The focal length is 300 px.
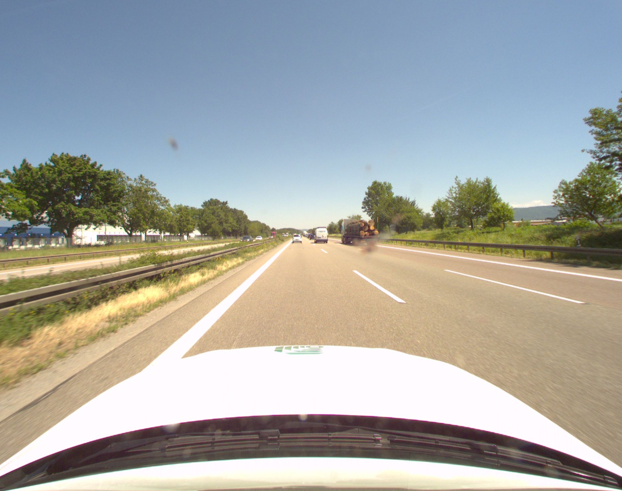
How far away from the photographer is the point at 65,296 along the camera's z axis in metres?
5.13

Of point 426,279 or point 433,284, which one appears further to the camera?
point 426,279

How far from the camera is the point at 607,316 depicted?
567 centimetres

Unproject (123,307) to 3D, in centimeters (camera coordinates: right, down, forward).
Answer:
(-378, 122, 590)

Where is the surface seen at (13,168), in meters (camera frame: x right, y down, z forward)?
(-47.39, -12.13, 44.85)

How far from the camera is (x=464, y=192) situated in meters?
34.9

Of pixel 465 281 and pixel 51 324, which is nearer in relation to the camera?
pixel 51 324

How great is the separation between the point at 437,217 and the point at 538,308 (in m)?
41.3

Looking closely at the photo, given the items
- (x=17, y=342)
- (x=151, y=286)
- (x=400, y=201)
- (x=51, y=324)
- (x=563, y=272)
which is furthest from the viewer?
(x=400, y=201)

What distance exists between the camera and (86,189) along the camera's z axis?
172 feet

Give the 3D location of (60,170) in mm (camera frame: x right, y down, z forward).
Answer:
(-38865, -11566, 44165)

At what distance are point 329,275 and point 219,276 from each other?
420cm

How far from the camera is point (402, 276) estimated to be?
10784mm

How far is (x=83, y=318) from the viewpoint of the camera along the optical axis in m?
4.95

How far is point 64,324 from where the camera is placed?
4699 mm

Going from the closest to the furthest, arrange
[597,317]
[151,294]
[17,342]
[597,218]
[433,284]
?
1. [17,342]
2. [597,317]
3. [151,294]
4. [433,284]
5. [597,218]

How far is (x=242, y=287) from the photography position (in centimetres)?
893

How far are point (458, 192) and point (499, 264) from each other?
24.4 m

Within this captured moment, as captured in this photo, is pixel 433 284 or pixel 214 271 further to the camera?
pixel 214 271

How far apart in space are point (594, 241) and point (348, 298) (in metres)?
19.1

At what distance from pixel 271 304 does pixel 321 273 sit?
17.5 feet

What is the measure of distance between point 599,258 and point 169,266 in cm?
2068

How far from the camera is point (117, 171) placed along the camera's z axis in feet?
215
